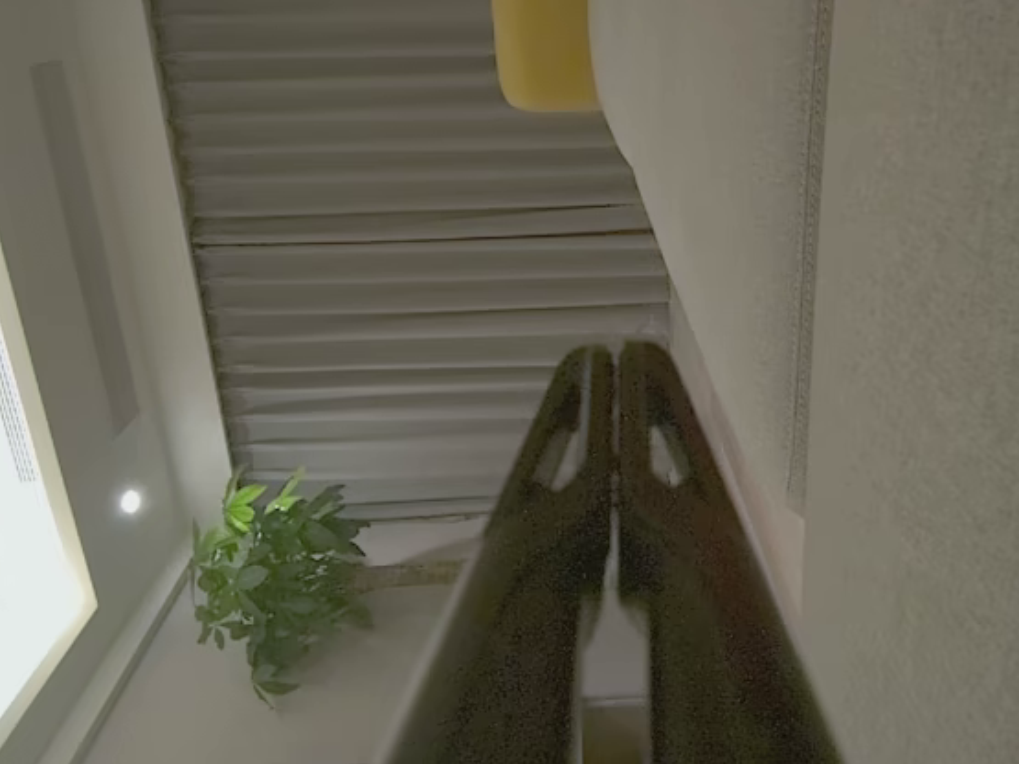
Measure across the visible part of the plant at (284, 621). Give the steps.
Physical size ≈ 71.1 cm
Edge pixels: (273, 497), (291, 691)
Size in the image = √((291 - 273)² + (691 - 497)²) = 195 px
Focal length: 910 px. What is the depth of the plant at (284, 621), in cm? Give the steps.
Distance = focal length · physical size / size in the image = 910 · 71.1 / 195 = 331.8 cm
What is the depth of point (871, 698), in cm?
31.6
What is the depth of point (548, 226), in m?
3.845
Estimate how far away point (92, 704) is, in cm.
316.4
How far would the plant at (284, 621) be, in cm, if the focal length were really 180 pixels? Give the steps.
Distance = focal length · physical size / size in the image = 180 · 71.1 / 195 = 65.6 cm
